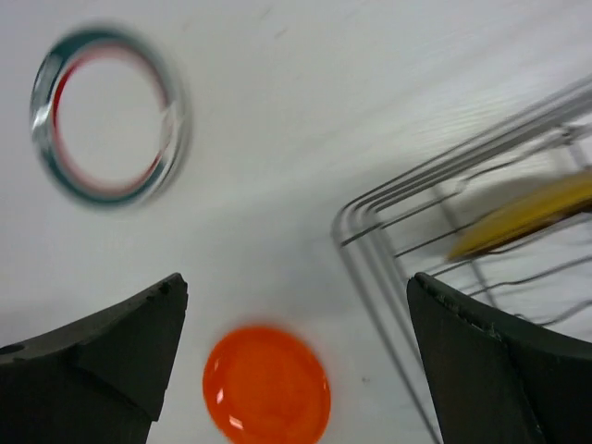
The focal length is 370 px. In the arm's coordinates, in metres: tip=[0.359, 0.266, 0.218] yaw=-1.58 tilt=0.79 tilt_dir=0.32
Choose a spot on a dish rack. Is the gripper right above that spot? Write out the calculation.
Dish rack: at (398, 230)
Where the gripper would land: (366, 225)
Error right in the picture ≈ 0.030 m
Error up in the picture ≈ -0.006 m
Picture right, in the arm's axes = (cos(yaw), sin(yaw)) = (cos(-1.58), sin(-1.58)) = (-0.009, -1.000)
Picture up, in the arm's axes = (-sin(yaw), cos(yaw)) = (1.000, -0.009)
Move = error right · picture right + error up · picture up = 0.030 · (-0.009, -1.000) + (-0.006) · (1.000, -0.009) = (-0.006, -0.030) m
Target = tip + move = (0.359, 0.266) + (-0.006, -0.030) = (0.353, 0.236) m
Distance to move = √((-0.006)² + (-0.030)²) = 0.031 m
Lined up (within 0.02 m)? 0.031 ≥ 0.02, so no
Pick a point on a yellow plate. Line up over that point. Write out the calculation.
Yellow plate: at (566, 196)
Where the gripper would land: (366, 225)
Error right in the picture ≈ 0.131 m
Error up in the picture ≈ 0.031 m
Picture right, in the arm's axes = (cos(yaw), sin(yaw)) = (cos(-1.58), sin(-1.58)) = (-0.009, -1.000)
Picture up, in the arm's axes = (-sin(yaw), cos(yaw)) = (1.000, -0.009)
Move = error right · picture right + error up · picture up = 0.131 · (-0.009, -1.000) + 0.031 · (1.000, -0.009) = (0.030, -0.131) m
Target = tip + move = (0.359, 0.266) + (0.030, -0.131) = (0.389, 0.135) m
Distance to move = √(0.030² + (-0.131)²) = 0.134 m
Lined up already (within 0.02 m)? 0.134 ≥ 0.02, so no
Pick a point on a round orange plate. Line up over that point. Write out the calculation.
Round orange plate: at (265, 386)
Where the gripper would land: (366, 225)
Error right in the picture ≈ -0.111 m
Error up in the picture ≈ -0.187 m
Picture right, in the arm's axes = (cos(yaw), sin(yaw)) = (cos(-1.58), sin(-1.58)) = (-0.009, -1.000)
Picture up, in the arm's axes = (-sin(yaw), cos(yaw)) = (1.000, -0.009)
Move = error right · picture right + error up · picture up = -0.111 · (-0.009, -1.000) + (-0.187) · (1.000, -0.009) = (-0.186, 0.113) m
Target = tip + move = (0.359, 0.266) + (-0.186, 0.113) = (0.173, 0.379) m
Distance to move = √((-0.186)² + 0.113²) = 0.218 m
Lined up already (within 0.02 m)? 0.218 ≥ 0.02, so no
